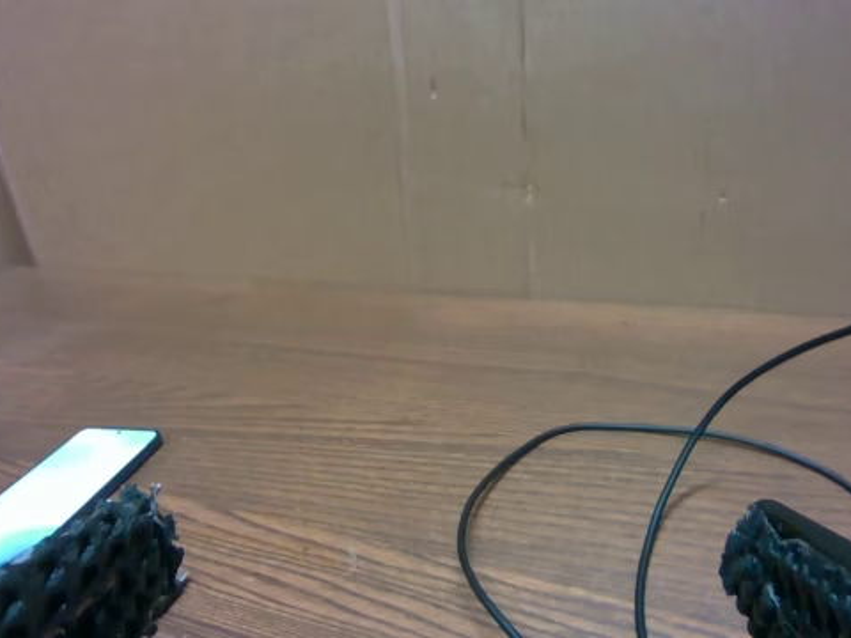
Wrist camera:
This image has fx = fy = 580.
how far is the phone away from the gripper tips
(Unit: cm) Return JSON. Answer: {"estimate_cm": 42.5}
